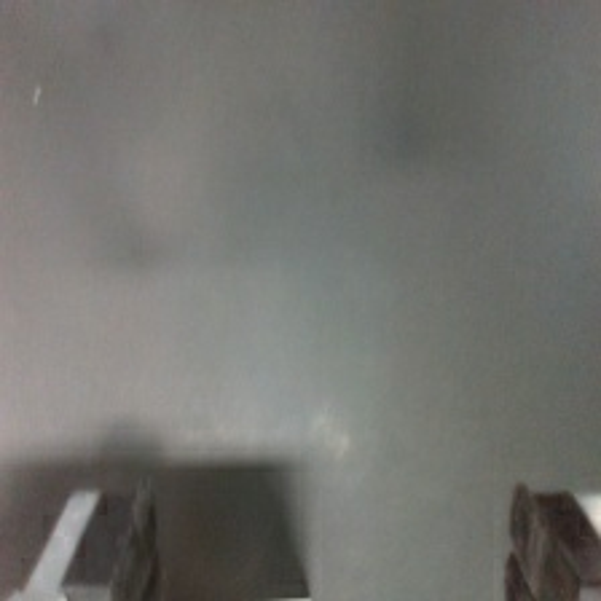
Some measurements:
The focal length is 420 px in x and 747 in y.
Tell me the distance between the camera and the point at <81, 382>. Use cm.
I'd estimate 10.8 centimeters.
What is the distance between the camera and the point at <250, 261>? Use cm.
Looks like 10.9 centimeters.
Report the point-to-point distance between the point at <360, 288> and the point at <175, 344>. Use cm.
5.0 centimeters
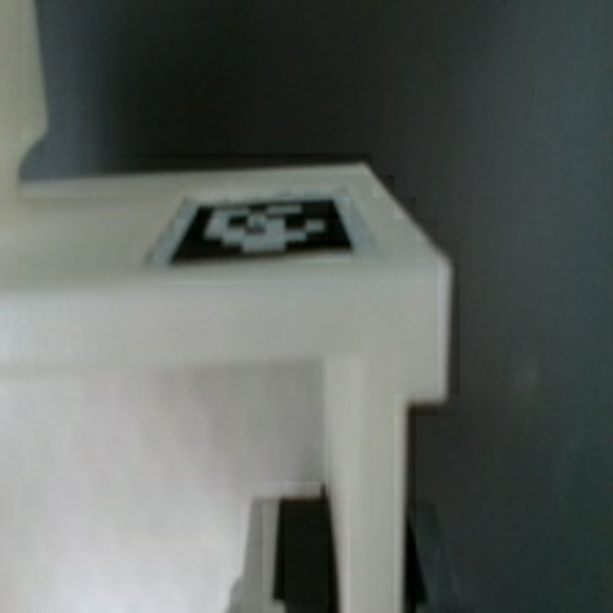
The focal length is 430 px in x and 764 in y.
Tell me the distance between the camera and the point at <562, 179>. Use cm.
I'd estimate 14.4 centimeters.
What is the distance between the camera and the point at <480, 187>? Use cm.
Looks like 14.3 centimeters.
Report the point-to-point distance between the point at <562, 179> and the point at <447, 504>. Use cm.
7.4 centimeters
